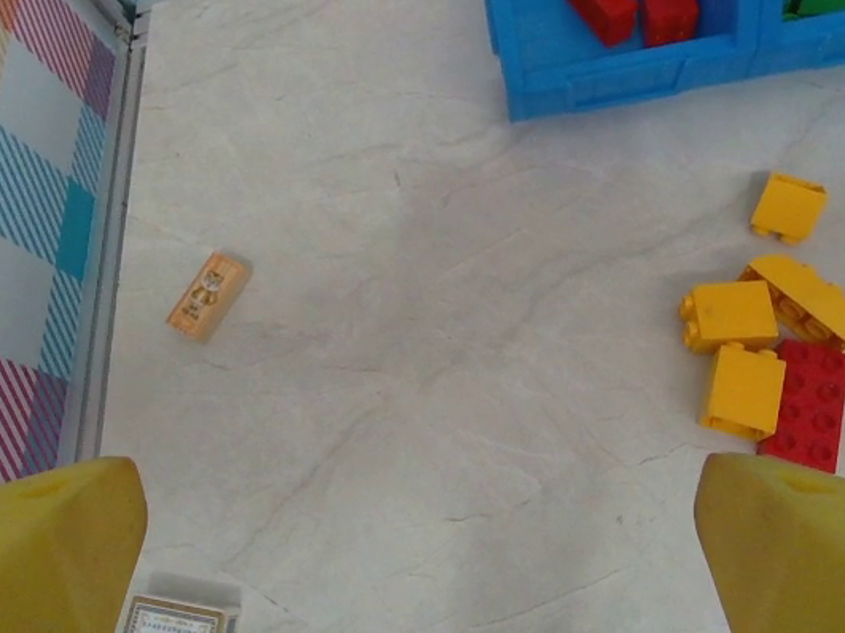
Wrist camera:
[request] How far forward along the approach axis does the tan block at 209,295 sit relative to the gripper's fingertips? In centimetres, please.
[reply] 30.7 centimetres along the approach axis.
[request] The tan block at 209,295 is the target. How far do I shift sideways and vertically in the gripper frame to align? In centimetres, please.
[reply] Go 14.1 centimetres left and 14.2 centimetres down.
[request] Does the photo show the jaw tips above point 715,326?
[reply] No.
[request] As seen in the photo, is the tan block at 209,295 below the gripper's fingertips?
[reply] No.
